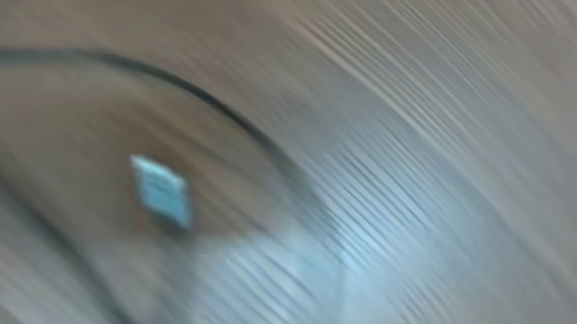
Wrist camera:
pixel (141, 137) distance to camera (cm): 28.8
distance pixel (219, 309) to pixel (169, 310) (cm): 2.9
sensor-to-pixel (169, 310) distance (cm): 28.9
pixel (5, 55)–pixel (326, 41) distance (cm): 18.1
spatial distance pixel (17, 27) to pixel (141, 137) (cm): 9.0
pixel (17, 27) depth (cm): 28.0
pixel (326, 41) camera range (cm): 30.1
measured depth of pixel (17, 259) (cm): 27.9
